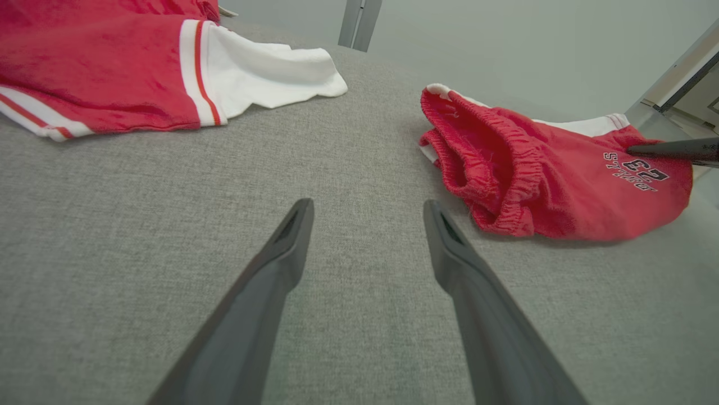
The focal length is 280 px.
depth order pixel [537, 221] vs pixel [104, 213] - farther = Pixel [537, 221]
pixel [333, 85] depth (from camera) = 9.5 inches
spatial distance pixel [104, 213] to pixel [90, 75] = 3.6 inches
